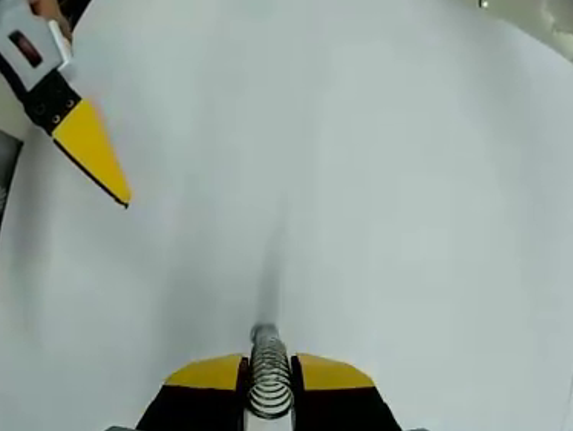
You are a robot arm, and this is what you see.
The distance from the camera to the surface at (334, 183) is 0.225 m.
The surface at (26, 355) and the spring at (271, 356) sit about 0.192 m from each other.
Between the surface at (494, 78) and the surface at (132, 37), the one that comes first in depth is the surface at (132, 37).
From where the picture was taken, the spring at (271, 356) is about 0.120 m away.
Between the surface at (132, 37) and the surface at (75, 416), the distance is 0.314 m.
